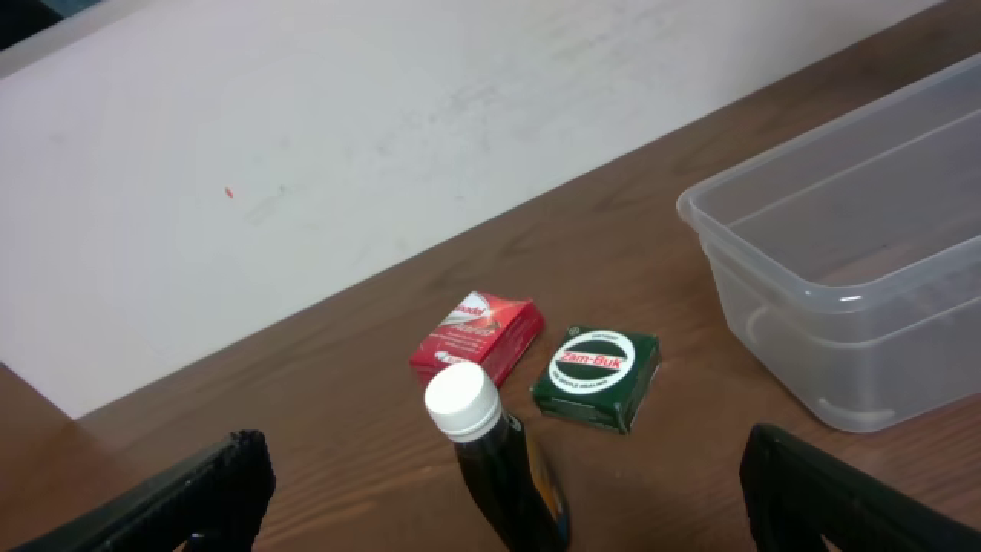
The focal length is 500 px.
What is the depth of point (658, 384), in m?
0.320
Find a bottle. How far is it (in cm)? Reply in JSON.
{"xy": [515, 492], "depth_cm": 22.4}
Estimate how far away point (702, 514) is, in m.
0.243
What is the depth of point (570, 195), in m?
0.600
